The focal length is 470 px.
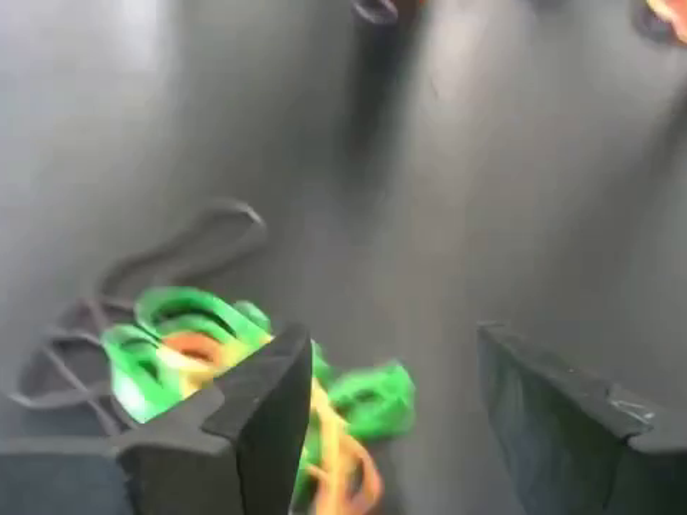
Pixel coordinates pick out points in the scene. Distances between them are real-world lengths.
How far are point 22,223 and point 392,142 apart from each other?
0.612 feet

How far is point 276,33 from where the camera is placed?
317 mm

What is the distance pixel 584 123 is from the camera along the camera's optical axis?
0.283 meters

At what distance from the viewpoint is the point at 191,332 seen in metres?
0.179

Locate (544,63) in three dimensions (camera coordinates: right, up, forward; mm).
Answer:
(141, 135, 320)

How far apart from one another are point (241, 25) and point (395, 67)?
112 mm

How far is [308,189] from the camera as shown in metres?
0.235

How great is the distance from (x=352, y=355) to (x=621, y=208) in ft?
0.556

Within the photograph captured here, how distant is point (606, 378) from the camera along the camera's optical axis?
0.610ft

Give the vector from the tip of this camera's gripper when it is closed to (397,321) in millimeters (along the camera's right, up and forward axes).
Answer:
(10, -7, 86)

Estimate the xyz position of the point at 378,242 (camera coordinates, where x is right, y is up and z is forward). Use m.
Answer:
(0.017, 0.007, 0.219)

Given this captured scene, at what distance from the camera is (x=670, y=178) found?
0.850 ft

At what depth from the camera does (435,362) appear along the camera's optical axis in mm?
185

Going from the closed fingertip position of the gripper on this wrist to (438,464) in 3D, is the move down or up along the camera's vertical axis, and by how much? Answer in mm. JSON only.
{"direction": "down", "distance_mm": 53}

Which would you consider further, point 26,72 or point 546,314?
point 26,72

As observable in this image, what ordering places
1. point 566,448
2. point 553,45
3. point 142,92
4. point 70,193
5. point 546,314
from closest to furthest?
point 566,448, point 546,314, point 70,193, point 142,92, point 553,45

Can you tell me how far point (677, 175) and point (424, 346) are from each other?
0.639 feet

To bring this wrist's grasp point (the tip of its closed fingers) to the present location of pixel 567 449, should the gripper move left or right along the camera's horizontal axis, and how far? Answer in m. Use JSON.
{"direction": "right", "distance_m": 0.021}

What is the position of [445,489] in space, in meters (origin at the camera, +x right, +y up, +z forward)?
(0.036, -0.081, 0.158)

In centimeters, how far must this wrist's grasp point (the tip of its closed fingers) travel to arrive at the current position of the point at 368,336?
8.2

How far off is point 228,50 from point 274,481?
0.290 m

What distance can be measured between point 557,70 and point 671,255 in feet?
0.512

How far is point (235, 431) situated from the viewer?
0.059 metres

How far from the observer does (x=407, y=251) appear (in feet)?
0.711

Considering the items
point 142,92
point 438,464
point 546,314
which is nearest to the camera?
point 438,464

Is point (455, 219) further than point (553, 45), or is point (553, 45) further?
point (553, 45)

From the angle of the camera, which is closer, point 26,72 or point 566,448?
point 566,448
